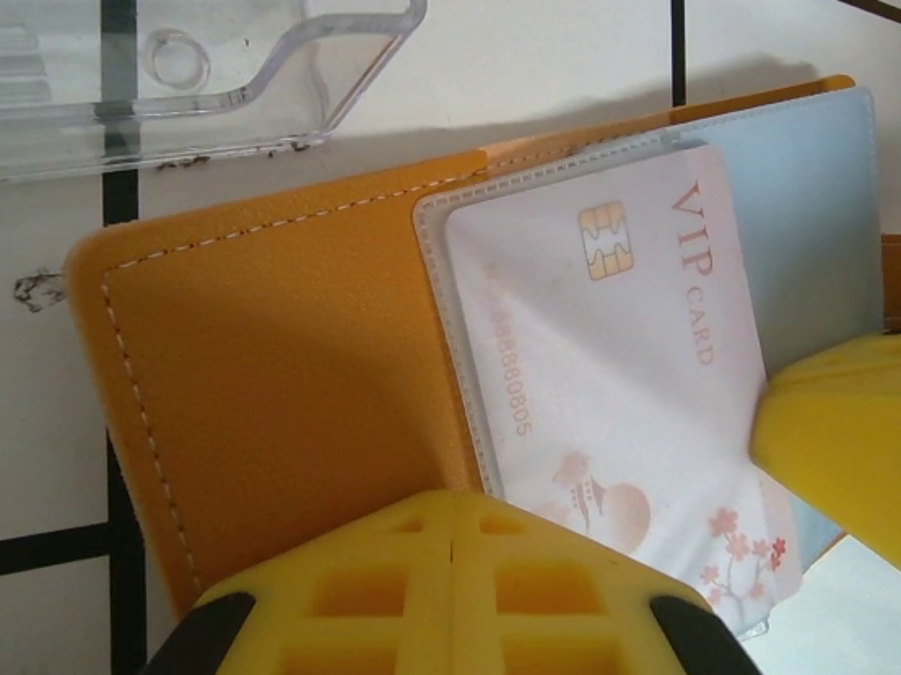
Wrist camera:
Query: The whitish credit card at (625,368) right of the gripper? Answer yes or no.
Result: yes
